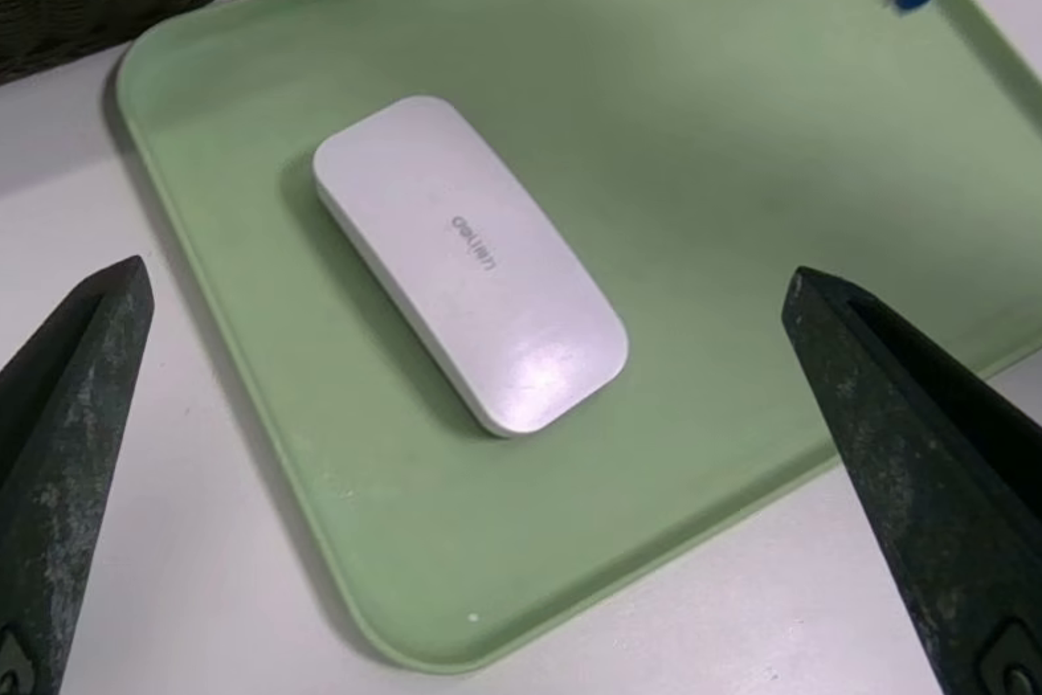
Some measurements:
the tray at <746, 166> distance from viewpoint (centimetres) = 36.0
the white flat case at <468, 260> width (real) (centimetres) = 6.3
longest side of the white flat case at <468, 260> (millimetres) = 129
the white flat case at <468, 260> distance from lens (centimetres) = 29.4
